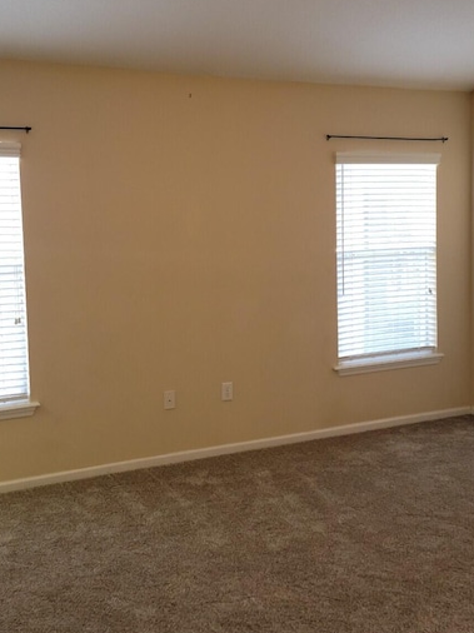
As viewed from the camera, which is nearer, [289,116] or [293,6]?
[293,6]

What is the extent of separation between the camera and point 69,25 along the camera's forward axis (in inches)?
131

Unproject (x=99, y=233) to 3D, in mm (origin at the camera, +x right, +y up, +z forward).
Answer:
(-808, 490, 3874)

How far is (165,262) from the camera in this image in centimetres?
407

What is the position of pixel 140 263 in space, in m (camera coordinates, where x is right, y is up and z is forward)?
(-0.58, 0.32, 4.00)

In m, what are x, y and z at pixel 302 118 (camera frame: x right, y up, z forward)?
(0.43, 1.32, 4.39)

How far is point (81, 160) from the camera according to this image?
3788 mm

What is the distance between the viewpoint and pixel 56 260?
3.78 m

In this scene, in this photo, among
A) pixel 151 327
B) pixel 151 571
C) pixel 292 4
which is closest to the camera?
pixel 151 571

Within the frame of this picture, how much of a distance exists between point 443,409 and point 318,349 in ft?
4.06

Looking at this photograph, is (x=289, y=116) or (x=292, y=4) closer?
(x=292, y=4)

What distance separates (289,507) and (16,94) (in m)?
2.67

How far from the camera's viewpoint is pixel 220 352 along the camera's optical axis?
14.1 feet

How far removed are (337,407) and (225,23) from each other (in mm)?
2617

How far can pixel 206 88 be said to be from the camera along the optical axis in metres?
4.08

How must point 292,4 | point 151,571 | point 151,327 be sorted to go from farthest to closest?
point 151,327 → point 292,4 → point 151,571

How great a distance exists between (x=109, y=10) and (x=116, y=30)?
0.65 ft

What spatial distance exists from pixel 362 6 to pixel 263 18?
0.54 m

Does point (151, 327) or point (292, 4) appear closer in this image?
point (292, 4)

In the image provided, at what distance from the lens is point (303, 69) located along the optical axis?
4194mm

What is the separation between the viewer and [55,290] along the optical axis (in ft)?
12.5

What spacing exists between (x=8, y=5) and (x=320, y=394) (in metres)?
3.05

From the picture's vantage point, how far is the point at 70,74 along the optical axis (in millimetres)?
3725
